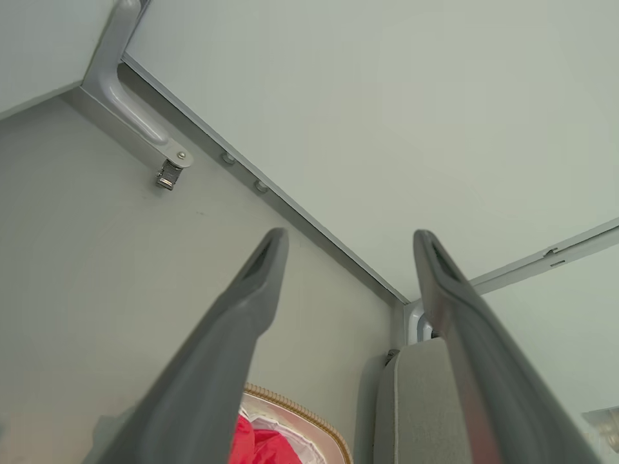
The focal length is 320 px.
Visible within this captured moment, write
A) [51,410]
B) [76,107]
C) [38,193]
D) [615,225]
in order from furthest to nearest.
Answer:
[615,225] > [76,107] > [38,193] > [51,410]

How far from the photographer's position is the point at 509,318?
856 mm

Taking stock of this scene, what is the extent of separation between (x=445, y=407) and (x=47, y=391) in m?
0.549

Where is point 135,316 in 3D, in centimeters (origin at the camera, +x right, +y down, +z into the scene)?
(-23.1, 11.3, 44.4)

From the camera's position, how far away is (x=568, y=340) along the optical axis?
864 millimetres

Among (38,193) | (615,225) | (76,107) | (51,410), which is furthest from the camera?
(615,225)

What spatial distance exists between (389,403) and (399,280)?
324 mm

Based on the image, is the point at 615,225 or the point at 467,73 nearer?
the point at 467,73

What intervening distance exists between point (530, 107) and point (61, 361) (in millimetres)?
755

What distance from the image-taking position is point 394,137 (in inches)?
23.29

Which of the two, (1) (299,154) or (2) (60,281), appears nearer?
(2) (60,281)

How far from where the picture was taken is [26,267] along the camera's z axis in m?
0.382

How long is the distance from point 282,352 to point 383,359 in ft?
1.084

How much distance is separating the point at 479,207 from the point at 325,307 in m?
0.403

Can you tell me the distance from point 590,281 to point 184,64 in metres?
1.028

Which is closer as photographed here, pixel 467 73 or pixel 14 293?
pixel 14 293

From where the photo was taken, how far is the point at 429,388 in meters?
0.563

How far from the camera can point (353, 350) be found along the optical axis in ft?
2.385

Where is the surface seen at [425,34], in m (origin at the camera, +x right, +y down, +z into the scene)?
(0.180, -0.309, 0.466)

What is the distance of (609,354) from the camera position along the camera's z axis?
2.844 feet

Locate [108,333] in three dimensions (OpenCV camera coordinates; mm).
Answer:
(-248, 126, 414)

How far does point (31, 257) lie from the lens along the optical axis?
39.1 centimetres

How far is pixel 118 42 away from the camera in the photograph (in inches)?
17.93
